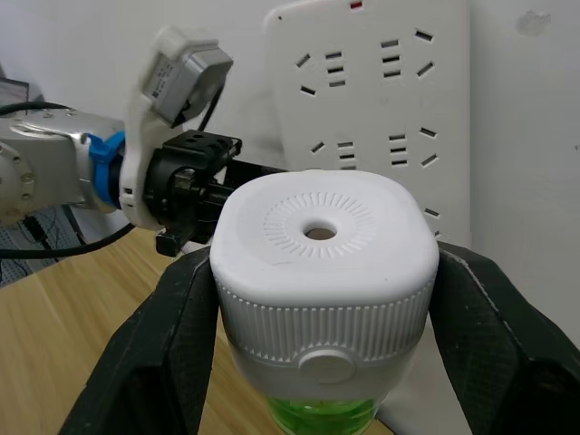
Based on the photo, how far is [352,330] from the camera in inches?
2.93

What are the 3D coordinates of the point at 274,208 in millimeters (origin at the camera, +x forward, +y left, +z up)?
(100, 5, 2)

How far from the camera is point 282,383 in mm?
85

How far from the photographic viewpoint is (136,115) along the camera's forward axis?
18.0 cm

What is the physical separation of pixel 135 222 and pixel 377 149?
14.2 centimetres

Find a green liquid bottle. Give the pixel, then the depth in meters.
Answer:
(322, 412), 0.093 meters

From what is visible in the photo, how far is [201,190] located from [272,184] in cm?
9.5

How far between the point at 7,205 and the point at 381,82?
0.712 feet

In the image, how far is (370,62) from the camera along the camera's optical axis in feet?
0.54

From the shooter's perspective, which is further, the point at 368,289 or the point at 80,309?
the point at 80,309

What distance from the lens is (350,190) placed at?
0.353 feet

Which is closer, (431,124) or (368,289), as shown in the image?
(368,289)

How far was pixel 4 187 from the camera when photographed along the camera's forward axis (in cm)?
19.6

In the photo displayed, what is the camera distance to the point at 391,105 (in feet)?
0.56

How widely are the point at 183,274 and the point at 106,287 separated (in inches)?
21.55

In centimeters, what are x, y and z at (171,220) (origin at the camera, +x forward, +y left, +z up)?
(20.3, 6.8, -0.2)

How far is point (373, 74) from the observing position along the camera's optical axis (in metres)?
0.17

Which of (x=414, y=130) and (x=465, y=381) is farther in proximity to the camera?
(x=414, y=130)
